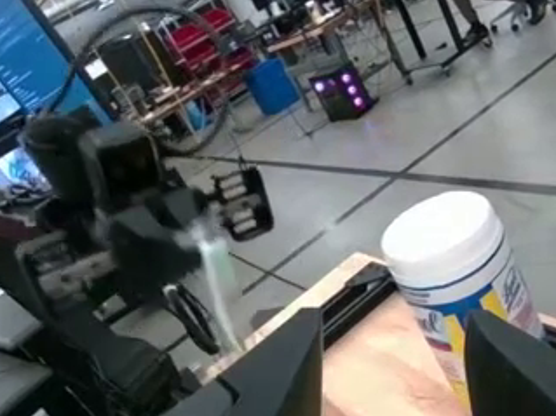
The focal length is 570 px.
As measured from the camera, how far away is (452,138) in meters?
3.693

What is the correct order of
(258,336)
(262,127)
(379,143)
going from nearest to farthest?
(258,336) < (379,143) < (262,127)

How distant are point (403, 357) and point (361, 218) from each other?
264.5 centimetres

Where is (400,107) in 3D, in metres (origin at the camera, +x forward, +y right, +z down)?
(4.890, 1.066, -0.874)

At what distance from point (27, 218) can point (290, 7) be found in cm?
570.5

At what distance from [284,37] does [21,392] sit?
5435mm

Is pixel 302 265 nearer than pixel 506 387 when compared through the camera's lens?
No

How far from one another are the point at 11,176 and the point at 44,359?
39.8 cm

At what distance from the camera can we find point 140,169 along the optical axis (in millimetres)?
435

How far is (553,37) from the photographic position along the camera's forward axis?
14.590 feet

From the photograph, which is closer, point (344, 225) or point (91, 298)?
point (91, 298)

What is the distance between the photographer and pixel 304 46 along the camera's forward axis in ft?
20.395

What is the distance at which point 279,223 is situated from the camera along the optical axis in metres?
3.919

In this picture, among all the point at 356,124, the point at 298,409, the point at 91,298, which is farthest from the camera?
the point at 356,124

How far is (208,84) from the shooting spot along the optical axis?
6.145 metres

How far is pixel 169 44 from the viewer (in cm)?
591.0

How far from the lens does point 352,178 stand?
12.970ft

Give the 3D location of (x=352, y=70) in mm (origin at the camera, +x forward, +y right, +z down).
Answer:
(5295, 708, -1273)

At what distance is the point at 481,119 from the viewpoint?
3.730 m

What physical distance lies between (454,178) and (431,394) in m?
2.708

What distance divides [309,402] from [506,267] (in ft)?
1.426

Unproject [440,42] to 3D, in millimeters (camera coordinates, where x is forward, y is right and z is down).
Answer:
(5615, 1628, -1654)

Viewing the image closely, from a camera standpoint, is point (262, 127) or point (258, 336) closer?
point (258, 336)
